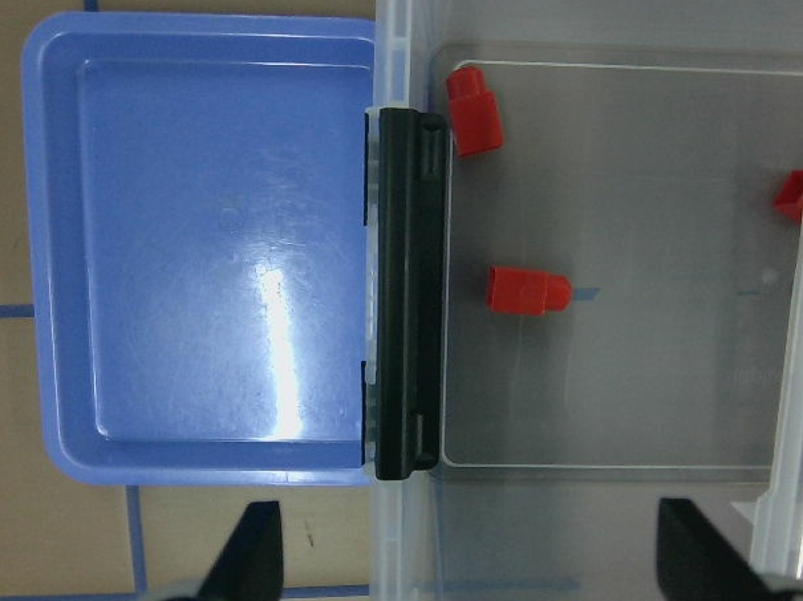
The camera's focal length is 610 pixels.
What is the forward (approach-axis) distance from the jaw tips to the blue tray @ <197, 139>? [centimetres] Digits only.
30.4
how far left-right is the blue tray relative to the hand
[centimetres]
left by 18.0
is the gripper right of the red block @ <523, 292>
no
